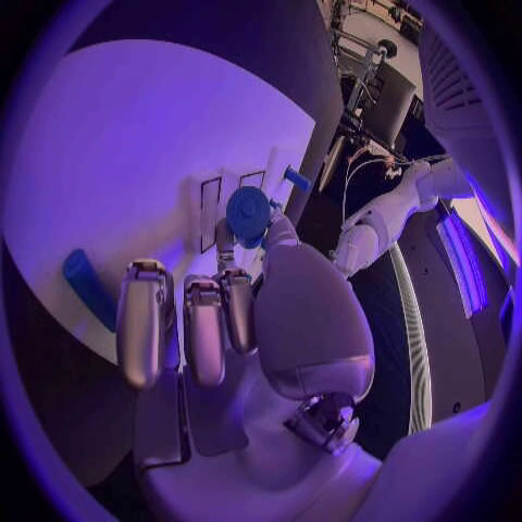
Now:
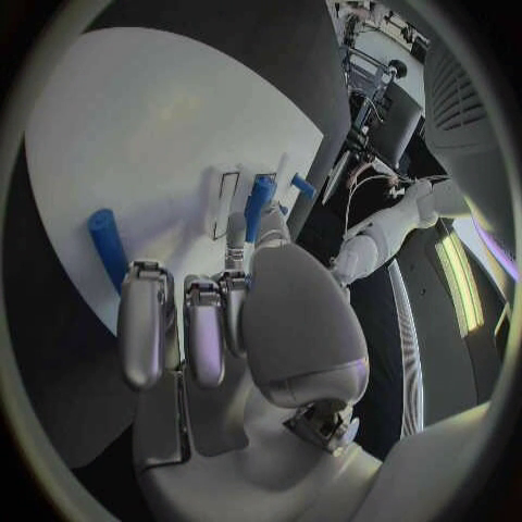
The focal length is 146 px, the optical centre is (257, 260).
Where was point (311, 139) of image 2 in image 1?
[302, 129]
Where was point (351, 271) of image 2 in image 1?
[352, 263]
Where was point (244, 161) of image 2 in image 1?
[226, 164]
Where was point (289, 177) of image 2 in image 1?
[281, 171]
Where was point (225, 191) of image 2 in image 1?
[207, 200]
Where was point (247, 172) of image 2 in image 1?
[230, 175]
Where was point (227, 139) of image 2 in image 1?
[205, 143]
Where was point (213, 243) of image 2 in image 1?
[201, 256]
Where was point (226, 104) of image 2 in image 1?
[198, 105]
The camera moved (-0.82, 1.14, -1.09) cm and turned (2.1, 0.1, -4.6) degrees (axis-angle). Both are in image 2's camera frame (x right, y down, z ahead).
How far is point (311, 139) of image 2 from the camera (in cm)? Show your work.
Same point in image 1: (302, 129)
Lens distortion: too large to triangulate
Estimated depth ≈ 21.7 cm
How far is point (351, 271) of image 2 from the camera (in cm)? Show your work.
Same point in image 1: (352, 263)
Lens distortion: too large to triangulate
Estimated depth ≈ 29.9 cm
